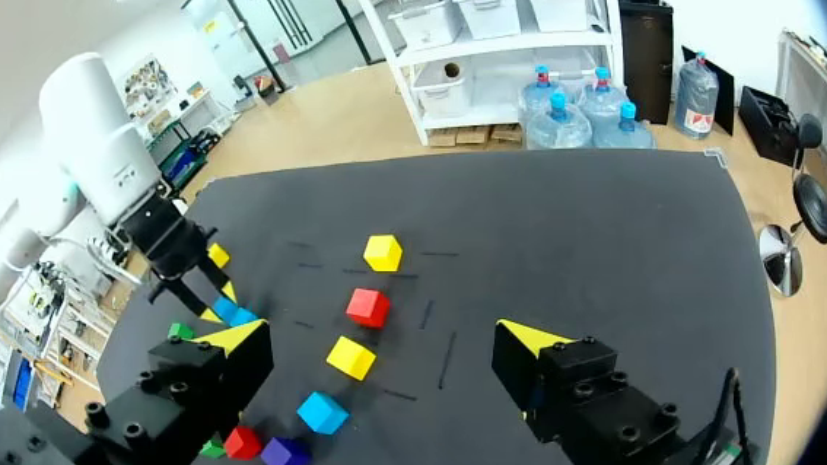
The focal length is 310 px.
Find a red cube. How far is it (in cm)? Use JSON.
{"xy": [369, 306], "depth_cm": 29.7}
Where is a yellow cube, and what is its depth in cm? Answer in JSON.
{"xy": [349, 357], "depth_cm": 26.6}
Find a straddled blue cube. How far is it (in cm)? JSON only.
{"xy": [320, 410], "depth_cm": 23.5}
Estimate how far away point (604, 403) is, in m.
0.049
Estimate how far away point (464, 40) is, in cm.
128.5
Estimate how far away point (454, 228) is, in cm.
36.3
